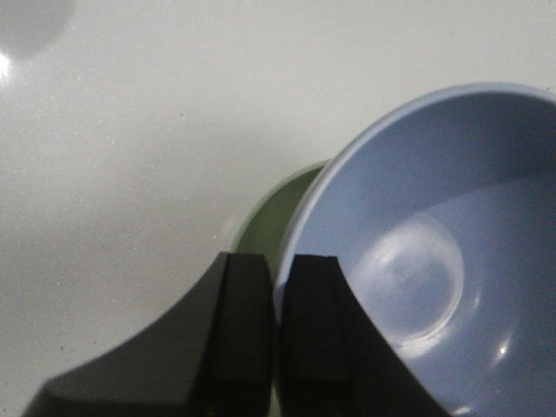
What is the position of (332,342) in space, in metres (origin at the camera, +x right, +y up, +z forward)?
(0.010, -0.030, 0.083)

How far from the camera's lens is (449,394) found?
0.535 feet

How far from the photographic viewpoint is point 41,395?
0.06 m

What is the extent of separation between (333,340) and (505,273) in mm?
120

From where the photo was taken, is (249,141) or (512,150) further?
(249,141)

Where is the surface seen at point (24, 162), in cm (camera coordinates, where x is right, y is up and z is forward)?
(-13.3, 1.4, 22.6)

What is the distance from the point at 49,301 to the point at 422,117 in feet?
0.66

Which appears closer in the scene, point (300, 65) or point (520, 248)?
point (520, 248)

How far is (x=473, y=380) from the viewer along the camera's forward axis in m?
0.17

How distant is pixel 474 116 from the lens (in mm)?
141

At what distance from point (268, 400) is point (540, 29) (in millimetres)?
337

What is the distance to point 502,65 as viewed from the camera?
0.30m

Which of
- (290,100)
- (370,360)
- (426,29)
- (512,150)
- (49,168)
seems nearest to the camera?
(370,360)

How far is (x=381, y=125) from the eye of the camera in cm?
13.5

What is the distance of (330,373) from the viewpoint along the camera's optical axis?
74mm

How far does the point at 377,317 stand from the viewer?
169 millimetres

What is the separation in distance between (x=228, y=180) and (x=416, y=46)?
15.4 cm

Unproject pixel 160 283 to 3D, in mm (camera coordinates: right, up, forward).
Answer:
(-64, -51, 231)

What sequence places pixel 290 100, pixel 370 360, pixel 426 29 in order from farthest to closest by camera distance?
pixel 426 29, pixel 290 100, pixel 370 360

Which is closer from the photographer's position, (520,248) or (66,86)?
(520,248)

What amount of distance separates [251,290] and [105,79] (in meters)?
0.19

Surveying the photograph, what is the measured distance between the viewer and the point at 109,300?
0.23 meters
